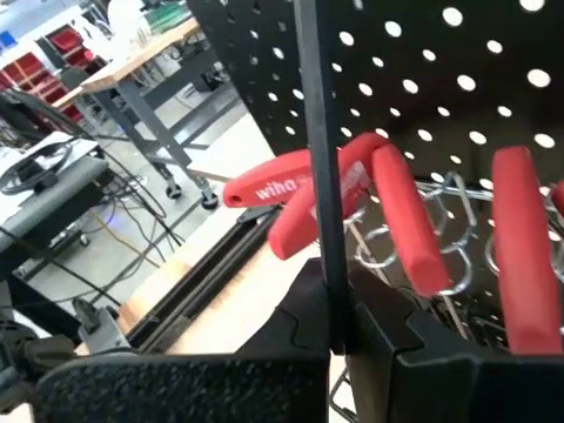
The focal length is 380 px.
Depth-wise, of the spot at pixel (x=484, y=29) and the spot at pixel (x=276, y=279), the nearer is the spot at pixel (x=484, y=29).
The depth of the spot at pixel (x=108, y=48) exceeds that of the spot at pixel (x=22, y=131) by 123 centimeters.
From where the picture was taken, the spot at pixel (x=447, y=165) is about 17 centimeters away.
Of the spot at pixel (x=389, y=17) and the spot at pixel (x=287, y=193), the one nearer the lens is the spot at pixel (x=389, y=17).
